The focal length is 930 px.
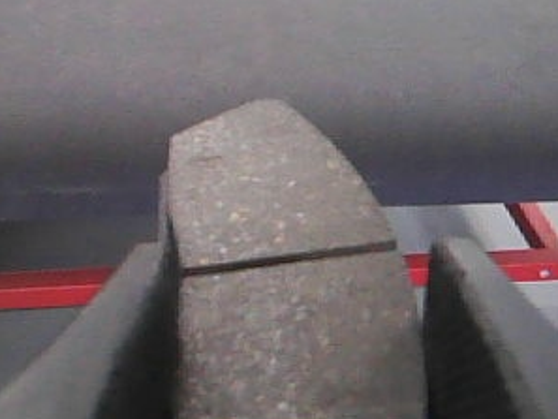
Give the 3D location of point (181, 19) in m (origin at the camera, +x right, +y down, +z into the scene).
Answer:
(-0.081, -0.155, 0.750)

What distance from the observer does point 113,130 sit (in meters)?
0.633

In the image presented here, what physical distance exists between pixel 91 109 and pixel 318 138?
51.9 centimetres

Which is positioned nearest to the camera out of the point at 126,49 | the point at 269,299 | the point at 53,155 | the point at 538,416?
the point at 538,416

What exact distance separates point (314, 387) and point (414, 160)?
57.4 cm

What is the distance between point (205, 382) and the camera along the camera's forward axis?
105 mm

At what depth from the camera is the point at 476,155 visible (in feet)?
2.216

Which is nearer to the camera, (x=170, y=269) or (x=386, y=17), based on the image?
(x=170, y=269)

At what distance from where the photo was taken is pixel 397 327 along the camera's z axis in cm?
11.0

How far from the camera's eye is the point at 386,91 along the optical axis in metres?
0.690

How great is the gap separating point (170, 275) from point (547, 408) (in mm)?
48

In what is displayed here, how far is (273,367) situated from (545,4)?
80.6cm

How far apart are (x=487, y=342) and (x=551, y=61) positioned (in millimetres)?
697

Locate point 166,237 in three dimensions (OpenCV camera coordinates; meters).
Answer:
(-0.014, 0.003, 0.120)

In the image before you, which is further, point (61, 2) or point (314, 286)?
point (61, 2)

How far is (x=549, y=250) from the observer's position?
1634mm

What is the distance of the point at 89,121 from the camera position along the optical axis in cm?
63.4

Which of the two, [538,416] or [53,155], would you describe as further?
[53,155]

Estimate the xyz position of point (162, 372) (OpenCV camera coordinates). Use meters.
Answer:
(-0.013, 0.018, 0.105)

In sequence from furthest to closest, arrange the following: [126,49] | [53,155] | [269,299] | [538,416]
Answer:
[126,49], [53,155], [269,299], [538,416]

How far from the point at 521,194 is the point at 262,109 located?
22.84 inches

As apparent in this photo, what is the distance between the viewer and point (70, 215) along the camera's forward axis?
2.093 feet

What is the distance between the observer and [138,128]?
636mm
